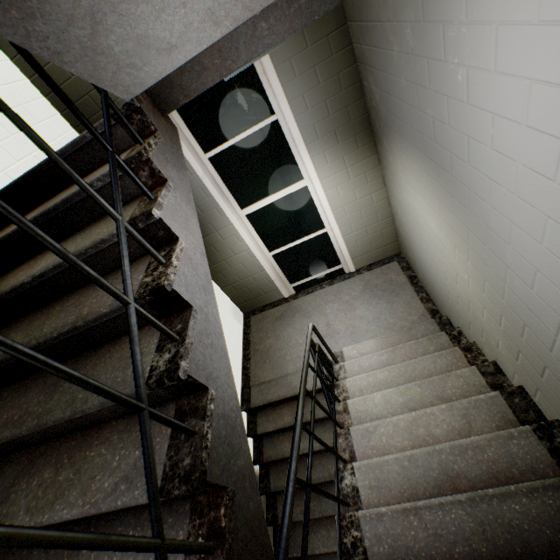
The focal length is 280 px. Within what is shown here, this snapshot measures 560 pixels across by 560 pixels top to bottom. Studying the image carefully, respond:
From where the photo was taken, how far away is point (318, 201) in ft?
13.3

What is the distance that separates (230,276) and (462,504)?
387 centimetres

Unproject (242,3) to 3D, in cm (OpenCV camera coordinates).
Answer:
(-15, -110, 112)

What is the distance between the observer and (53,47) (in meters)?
0.94

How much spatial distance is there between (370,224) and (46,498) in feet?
13.8

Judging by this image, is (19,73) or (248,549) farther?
(19,73)

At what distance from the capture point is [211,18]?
1116 millimetres

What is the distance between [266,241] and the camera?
14.8 ft

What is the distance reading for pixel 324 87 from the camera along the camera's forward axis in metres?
3.00

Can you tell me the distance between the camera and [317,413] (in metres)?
3.68

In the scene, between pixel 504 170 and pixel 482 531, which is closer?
pixel 504 170

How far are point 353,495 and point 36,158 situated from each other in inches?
150

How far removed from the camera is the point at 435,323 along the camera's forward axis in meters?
3.40

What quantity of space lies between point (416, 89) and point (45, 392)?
273cm

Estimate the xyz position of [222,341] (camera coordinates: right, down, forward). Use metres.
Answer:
(-0.27, 0.30, 1.34)

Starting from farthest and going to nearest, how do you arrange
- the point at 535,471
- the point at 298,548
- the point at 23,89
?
1. the point at 298,548
2. the point at 23,89
3. the point at 535,471

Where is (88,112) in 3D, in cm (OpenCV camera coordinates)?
(-204, -179, 299)

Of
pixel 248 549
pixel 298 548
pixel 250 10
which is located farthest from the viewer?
pixel 298 548

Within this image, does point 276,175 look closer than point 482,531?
No

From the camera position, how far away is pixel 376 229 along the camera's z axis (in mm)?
4277

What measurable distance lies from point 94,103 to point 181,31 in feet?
8.39

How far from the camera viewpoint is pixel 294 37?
106 inches

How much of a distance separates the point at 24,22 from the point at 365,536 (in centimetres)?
275
